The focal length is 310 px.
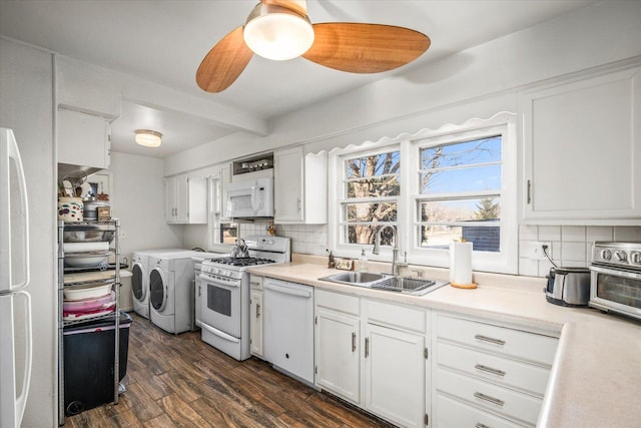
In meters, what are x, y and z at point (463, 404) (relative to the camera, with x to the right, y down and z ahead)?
(0.78, 1.05, 1.72)

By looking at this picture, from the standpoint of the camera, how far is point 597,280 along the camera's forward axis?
1540 mm

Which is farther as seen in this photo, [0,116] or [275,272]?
[275,272]

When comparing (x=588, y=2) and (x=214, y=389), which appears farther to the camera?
(x=214, y=389)

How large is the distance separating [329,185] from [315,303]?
1294 millimetres

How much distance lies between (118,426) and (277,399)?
1.07 meters

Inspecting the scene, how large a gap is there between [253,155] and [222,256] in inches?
53.2

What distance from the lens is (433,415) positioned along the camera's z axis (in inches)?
72.0

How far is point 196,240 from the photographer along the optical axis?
5.36 meters

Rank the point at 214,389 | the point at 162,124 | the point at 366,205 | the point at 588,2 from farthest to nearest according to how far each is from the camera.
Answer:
the point at 162,124 > the point at 366,205 > the point at 214,389 > the point at 588,2

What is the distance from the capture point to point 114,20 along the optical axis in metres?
1.81

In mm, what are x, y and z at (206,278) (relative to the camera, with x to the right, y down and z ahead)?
(-1245, 702, 3428)

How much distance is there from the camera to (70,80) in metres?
2.18

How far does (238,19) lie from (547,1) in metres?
1.70

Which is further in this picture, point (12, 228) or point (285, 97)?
point (285, 97)

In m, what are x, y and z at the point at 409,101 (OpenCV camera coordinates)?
(0.69, -0.87, 2.43)

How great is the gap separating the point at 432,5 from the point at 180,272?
3716mm

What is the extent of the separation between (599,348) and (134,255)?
16.9 ft

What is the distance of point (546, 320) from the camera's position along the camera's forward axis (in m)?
1.46

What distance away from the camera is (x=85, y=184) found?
13.9ft

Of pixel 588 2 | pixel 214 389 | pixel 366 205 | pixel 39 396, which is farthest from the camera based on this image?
pixel 366 205

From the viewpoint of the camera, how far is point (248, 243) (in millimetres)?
3922

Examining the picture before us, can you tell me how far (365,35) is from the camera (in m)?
1.45
